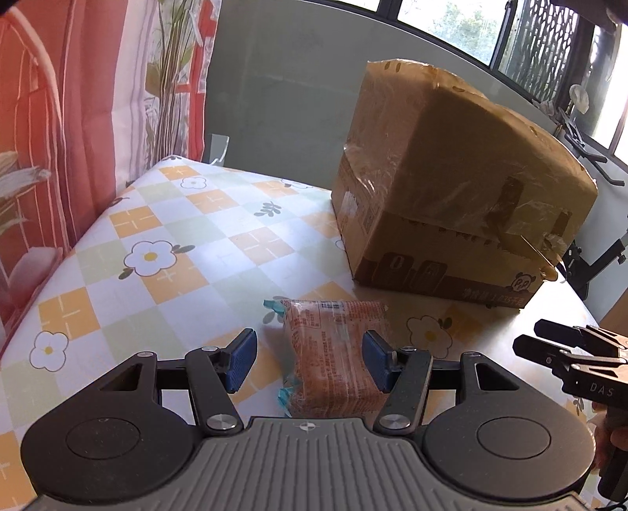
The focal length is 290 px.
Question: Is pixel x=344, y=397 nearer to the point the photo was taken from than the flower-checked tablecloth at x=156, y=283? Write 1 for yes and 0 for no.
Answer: 1

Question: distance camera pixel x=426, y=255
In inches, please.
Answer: Roughly 11.1 inches.

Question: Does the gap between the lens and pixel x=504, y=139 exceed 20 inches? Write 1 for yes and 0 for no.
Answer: 0

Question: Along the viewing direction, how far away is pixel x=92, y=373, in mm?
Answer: Looks like 164 millimeters.

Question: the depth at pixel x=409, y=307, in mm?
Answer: Roughly 306 millimeters from the viewpoint.

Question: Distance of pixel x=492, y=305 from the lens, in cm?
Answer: Maybe 34.9 centimeters.

